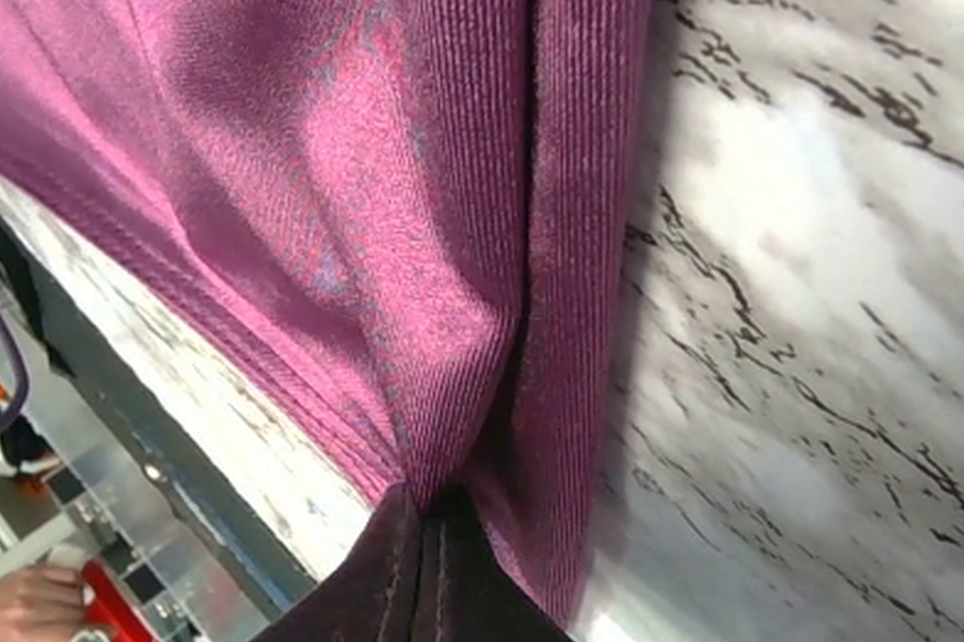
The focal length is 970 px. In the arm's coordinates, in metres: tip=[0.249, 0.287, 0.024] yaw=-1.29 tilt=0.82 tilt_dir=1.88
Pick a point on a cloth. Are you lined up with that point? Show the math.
Cloth: pixel (303, 43)
Where the gripper would land if lowered vertically: (478, 469)
Error right in the picture ~ -0.025 m
Error up in the picture ~ 0.066 m
Picture right, in the arm's axes = (cos(yaw), sin(yaw)) = (cos(-1.29), sin(-1.29)) = (0.277, -0.961)
Picture up, in the arm's axes = (-sin(yaw), cos(yaw)) = (0.961, 0.277)
Move = error right * picture right + error up * picture up = -0.025 * (0.277, -0.961) + 0.066 * (0.961, 0.277) = (0.057, 0.042) m
Target = tip + move = (0.249, 0.287) + (0.057, 0.042) = (0.306, 0.329) m
Distance to move = sqrt(0.057**2 + 0.042**2) = 0.071 m
Lined up (within 0.02 m)? 0.071 >= 0.02, so no
